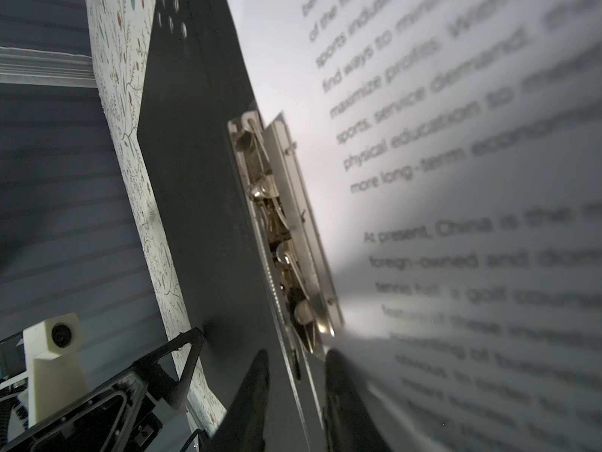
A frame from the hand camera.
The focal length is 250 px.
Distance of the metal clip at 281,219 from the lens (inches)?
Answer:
Around 3.7 in.
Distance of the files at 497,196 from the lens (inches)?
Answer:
Around 1.9 in.
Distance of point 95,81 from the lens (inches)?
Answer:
Around 23.5 in.
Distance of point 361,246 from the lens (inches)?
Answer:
Around 2.9 in.
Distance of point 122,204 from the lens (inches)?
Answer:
Around 23.9 in.
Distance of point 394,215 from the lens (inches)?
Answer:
Around 2.5 in.
